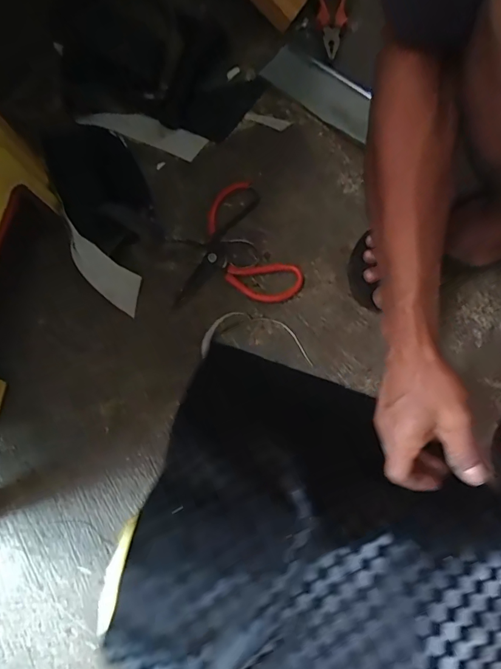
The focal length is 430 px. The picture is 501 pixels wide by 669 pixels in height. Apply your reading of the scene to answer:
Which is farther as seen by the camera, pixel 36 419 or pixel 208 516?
pixel 36 419

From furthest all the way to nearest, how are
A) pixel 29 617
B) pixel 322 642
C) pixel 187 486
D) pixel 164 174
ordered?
1. pixel 164 174
2. pixel 29 617
3. pixel 187 486
4. pixel 322 642

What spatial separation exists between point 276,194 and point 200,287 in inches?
6.81

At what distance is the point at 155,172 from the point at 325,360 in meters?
0.343

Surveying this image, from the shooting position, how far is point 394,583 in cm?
34.1

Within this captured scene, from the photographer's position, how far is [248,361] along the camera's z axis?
528 mm

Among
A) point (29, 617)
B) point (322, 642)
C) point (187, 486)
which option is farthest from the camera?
point (29, 617)

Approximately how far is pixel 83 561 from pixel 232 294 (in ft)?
1.169

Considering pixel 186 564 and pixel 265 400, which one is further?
pixel 265 400

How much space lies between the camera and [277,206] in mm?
600

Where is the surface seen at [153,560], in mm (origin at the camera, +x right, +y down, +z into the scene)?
(-82, 190, 353)

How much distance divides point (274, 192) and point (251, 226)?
6.0 cm

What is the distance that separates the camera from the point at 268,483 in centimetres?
38.9

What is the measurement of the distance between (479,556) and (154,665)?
0.277 m

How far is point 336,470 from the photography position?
0.403 metres

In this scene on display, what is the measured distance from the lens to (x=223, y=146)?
618 millimetres

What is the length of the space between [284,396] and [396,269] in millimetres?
197

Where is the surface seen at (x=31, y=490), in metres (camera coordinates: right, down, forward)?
(-0.254, 0.181, 0.488)

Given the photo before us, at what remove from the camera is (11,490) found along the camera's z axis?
487 millimetres

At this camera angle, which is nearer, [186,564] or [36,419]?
[186,564]

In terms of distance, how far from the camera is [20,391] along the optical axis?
50.5cm

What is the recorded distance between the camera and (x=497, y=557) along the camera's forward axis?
0.352 m

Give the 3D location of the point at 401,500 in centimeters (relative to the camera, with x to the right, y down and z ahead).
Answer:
(14.0, 15.4, 39.1)
